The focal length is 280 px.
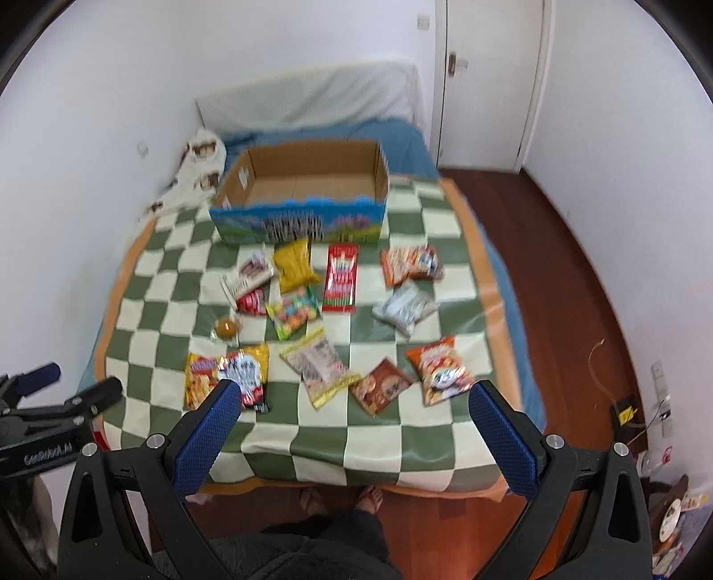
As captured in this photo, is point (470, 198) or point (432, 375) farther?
point (470, 198)

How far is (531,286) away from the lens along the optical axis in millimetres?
1391

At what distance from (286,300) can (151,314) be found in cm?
31.3

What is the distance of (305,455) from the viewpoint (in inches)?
13.61

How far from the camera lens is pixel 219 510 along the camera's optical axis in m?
0.798

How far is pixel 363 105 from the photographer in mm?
1532

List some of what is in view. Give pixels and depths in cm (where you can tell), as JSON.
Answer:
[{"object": "white door", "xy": [486, 80], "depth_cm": 132.5}, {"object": "colourful candy bag", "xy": [294, 312], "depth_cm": 48.4}, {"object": "red packet", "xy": [341, 277], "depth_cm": 51.0}, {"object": "yellow bag", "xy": [294, 266], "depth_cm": 51.0}, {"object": "empty open cardboard box", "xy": [303, 179], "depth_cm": 66.4}, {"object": "noodle pack", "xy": [227, 375]}]

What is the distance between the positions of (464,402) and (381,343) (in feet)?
0.554

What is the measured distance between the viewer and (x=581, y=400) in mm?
1006

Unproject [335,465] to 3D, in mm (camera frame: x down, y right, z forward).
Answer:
(242, -30, 355)

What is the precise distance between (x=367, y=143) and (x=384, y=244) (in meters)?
0.271

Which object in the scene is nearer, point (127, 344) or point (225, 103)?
point (127, 344)

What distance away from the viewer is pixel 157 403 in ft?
1.264

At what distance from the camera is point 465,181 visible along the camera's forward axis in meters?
1.933

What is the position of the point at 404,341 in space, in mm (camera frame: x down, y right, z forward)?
(68, 81, 455)

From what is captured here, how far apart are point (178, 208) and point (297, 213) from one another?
472 millimetres

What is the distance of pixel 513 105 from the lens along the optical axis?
145.3cm

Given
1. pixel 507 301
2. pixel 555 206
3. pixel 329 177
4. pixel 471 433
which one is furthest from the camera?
pixel 555 206
